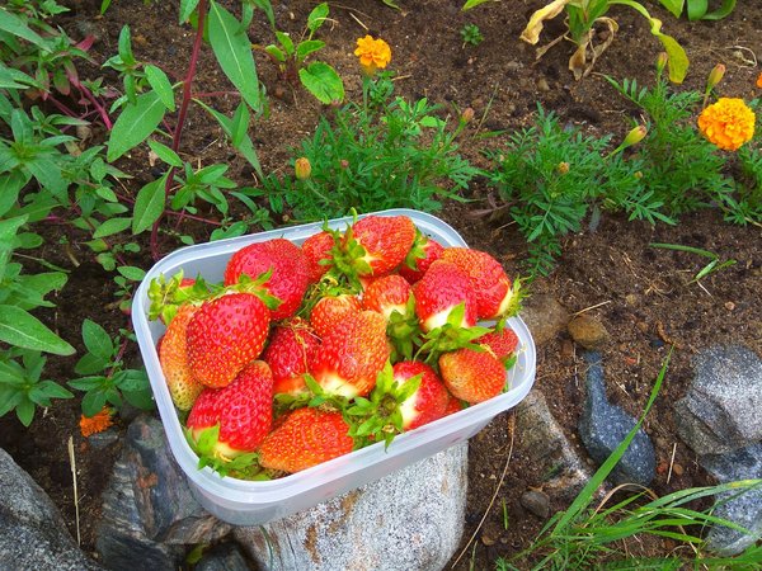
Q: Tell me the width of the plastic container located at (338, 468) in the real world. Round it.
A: I'd estimate 18 centimetres.
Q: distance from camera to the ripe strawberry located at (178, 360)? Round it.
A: About 52 centimetres from the camera.
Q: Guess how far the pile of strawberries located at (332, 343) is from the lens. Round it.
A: The pile of strawberries located at (332, 343) sits about 52 centimetres away.
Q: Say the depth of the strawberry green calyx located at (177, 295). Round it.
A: Around 54 centimetres.
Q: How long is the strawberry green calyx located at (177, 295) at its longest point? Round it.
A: 4 centimetres or so.
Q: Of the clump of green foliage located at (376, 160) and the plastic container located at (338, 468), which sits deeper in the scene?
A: I think the clump of green foliage.
